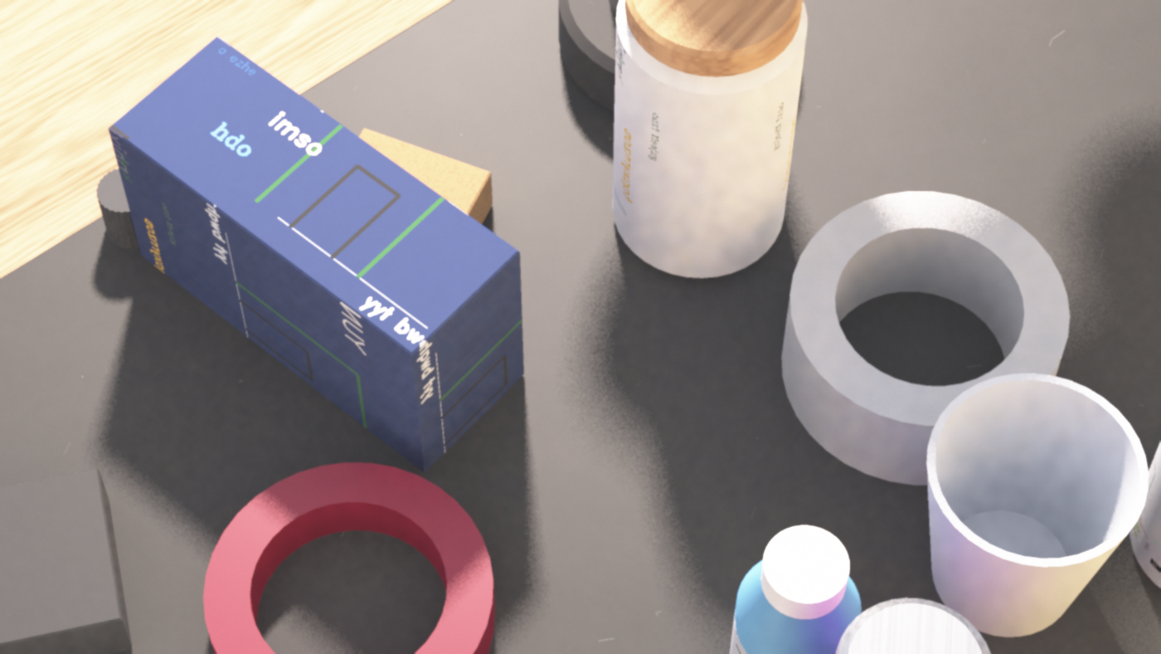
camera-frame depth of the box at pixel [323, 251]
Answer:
958mm
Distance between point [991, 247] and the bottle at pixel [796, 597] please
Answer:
220mm
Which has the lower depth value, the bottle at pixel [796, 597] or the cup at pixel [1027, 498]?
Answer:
The bottle
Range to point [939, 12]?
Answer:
1141mm
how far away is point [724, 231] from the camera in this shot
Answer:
1028mm
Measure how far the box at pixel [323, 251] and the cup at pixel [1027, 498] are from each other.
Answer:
296mm
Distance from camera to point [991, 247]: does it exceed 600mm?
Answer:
Yes
